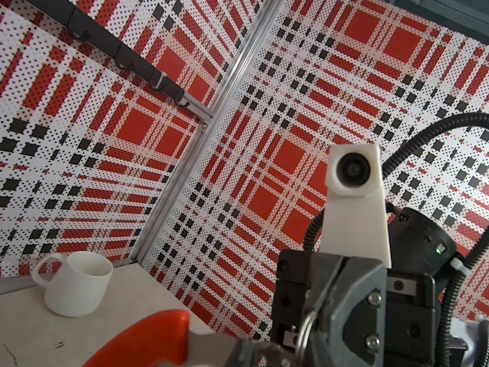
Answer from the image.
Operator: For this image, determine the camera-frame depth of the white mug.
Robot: I'd say 49.2 centimeters.
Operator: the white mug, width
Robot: Roughly 14.1 centimeters.
